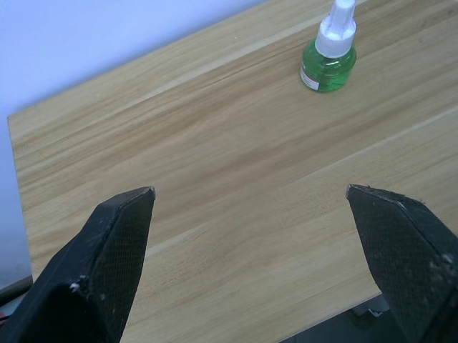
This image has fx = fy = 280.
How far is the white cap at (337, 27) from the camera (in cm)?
18.4
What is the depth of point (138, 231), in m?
0.084
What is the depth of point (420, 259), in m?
0.064
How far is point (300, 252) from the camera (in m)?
0.216
